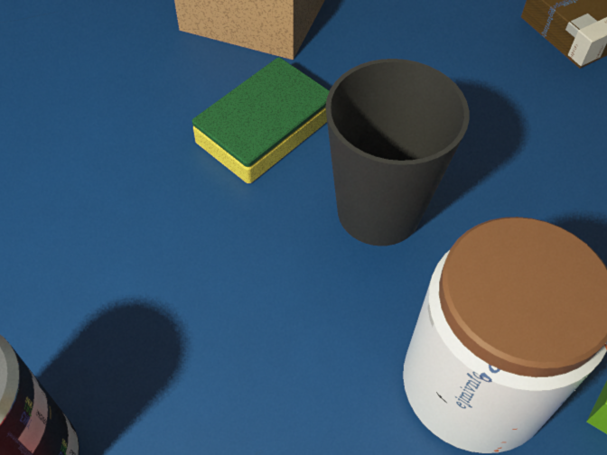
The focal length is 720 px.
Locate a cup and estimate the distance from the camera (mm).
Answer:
(391, 128), 499 mm

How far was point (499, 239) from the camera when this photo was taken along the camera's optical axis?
1.189 ft

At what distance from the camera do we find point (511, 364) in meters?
0.33

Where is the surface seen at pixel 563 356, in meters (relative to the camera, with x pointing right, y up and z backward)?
(0.116, -0.058, -0.329)

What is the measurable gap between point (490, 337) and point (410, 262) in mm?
171

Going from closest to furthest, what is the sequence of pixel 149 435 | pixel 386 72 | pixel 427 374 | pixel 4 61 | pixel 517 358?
pixel 517 358 < pixel 427 374 < pixel 149 435 < pixel 386 72 < pixel 4 61

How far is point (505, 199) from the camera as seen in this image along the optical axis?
53.2cm

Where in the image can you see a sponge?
[262, 119]

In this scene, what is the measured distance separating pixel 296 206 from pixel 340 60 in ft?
0.51

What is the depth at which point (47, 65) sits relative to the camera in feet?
1.98

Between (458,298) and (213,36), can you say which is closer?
(458,298)

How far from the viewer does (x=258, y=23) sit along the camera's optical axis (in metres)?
0.59

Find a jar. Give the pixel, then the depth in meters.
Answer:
(508, 332), 0.334 meters

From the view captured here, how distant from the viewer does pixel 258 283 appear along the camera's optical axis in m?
0.49

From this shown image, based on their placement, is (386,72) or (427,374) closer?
(427,374)

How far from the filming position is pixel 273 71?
564 mm

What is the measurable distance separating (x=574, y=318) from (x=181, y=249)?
0.883 ft

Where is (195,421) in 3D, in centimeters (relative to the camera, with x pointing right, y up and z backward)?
(-6.6, -11.8, -43.7)

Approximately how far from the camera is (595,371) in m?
0.46

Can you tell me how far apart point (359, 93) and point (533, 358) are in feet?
0.70
